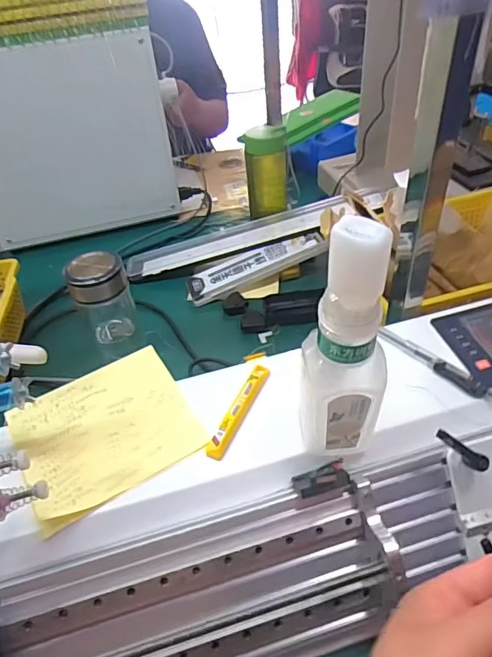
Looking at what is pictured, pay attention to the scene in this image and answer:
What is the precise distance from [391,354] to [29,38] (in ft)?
2.27

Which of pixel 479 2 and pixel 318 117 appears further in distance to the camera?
pixel 318 117

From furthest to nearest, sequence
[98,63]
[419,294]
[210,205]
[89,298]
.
1. [210,205]
2. [98,63]
3. [89,298]
4. [419,294]

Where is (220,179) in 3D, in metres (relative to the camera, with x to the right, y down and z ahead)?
(-0.056, -0.333, 1.086)

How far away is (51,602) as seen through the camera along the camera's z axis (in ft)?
1.16

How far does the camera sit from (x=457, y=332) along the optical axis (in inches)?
19.03

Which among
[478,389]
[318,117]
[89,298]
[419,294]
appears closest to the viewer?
[478,389]

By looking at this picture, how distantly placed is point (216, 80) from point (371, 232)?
1167 mm

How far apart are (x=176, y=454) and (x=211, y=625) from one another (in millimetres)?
131

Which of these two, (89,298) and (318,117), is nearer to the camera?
(89,298)

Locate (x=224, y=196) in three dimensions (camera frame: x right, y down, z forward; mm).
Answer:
(-45, -282, 1035)

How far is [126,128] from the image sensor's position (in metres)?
0.83

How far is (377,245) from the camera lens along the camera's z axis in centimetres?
27.0

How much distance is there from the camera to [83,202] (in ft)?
2.96

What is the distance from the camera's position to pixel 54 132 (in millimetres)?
811

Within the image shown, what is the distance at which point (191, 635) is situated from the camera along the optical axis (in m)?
0.36

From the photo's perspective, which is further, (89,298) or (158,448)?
(89,298)

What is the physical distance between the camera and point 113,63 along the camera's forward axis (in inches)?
29.72

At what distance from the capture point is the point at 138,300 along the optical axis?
0.80 m

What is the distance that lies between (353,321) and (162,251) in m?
0.64

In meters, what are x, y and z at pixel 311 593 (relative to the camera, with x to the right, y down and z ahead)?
(0.052, 0.212, 0.388)

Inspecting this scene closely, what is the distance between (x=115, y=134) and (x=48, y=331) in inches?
13.95

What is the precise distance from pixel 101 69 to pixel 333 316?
660 millimetres
